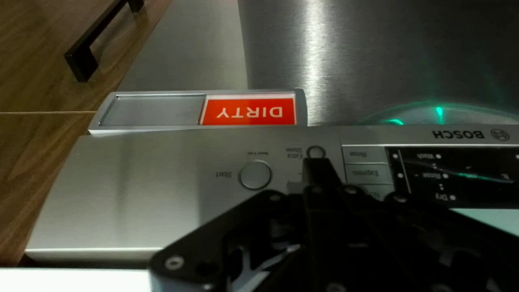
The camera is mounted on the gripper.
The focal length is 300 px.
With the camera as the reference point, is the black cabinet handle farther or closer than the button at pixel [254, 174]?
Farther
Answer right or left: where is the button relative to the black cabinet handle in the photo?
Right
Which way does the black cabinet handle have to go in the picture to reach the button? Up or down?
Down
